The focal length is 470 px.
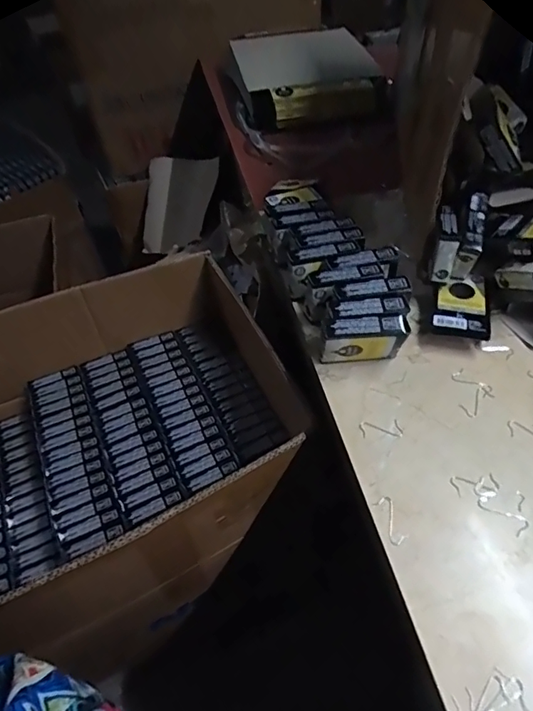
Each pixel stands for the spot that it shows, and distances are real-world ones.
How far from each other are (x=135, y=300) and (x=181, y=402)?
160 millimetres

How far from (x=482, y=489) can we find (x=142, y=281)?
489 millimetres

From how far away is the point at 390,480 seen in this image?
1.245 feet

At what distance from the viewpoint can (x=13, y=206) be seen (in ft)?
4.112

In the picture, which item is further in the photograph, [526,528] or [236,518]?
[236,518]

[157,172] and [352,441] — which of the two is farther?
[157,172]

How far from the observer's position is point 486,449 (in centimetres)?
39.4

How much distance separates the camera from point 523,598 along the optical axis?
1.034ft

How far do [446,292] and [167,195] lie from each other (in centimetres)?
94.1

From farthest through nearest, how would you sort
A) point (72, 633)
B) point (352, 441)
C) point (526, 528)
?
1. point (72, 633)
2. point (352, 441)
3. point (526, 528)

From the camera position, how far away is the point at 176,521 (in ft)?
1.378

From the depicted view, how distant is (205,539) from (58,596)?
0.145m

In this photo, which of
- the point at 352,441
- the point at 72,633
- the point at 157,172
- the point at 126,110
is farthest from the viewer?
the point at 157,172

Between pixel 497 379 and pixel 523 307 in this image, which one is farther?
pixel 523 307

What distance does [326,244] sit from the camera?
1.618 ft

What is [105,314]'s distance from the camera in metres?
0.668

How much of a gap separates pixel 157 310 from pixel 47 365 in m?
0.191

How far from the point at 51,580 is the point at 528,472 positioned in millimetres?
394

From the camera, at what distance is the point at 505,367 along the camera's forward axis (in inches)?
17.54

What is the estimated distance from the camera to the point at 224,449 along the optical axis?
0.598 m

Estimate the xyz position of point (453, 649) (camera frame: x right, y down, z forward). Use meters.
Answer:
(0.118, 0.186, 0.300)

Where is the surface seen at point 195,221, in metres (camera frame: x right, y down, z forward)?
(-0.184, -0.349, 1.233)

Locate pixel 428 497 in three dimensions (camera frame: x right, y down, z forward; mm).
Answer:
(127, 111, 370)
